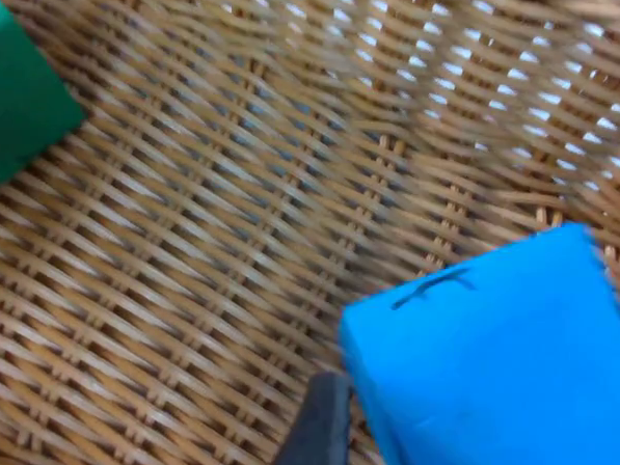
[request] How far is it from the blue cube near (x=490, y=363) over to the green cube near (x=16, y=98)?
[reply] 12.9 cm
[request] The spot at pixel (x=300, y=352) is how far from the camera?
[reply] 17.5 cm
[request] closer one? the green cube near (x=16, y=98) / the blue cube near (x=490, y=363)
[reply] the blue cube
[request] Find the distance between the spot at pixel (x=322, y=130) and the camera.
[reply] 19.0 cm
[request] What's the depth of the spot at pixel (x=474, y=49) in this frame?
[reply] 16.3 cm
